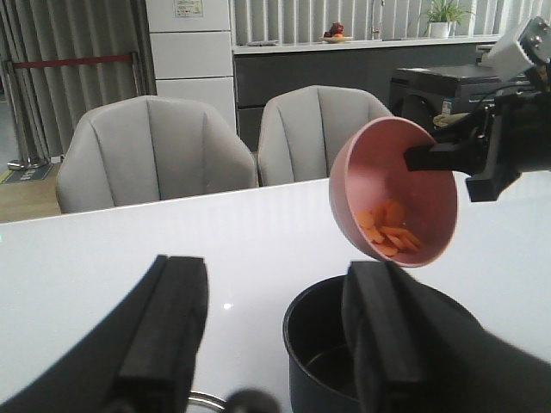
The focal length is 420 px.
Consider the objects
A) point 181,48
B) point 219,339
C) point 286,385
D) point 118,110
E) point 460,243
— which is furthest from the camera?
point 181,48

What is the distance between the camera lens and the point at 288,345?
344 mm

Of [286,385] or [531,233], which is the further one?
[531,233]

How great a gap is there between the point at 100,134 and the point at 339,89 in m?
0.703

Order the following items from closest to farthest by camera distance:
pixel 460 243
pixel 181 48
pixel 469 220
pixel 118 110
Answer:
pixel 460 243, pixel 469 220, pixel 118 110, pixel 181 48

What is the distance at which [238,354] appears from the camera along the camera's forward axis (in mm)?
460

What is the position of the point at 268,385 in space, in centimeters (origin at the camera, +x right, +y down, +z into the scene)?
(-0.8, 19.6, 42.0)

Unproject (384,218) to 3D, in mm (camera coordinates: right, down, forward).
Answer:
(104, 30, 406)

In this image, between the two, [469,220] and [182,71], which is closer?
[469,220]

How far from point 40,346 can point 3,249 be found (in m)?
0.293

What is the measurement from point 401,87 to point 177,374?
2.483 m

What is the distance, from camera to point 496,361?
2.76 inches

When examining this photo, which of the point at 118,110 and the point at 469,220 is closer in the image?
the point at 469,220

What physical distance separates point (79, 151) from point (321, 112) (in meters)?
0.681

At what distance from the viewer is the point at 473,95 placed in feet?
6.513

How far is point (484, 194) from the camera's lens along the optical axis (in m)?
0.308

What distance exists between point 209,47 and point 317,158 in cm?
211.5

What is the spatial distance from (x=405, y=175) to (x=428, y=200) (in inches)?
1.22

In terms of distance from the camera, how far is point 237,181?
112.6 cm

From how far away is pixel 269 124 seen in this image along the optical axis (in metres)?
1.197

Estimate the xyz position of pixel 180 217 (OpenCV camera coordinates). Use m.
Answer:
(-0.183, 0.057, 0.807)

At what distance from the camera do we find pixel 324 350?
0.451 meters

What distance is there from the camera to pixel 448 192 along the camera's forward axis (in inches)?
15.55
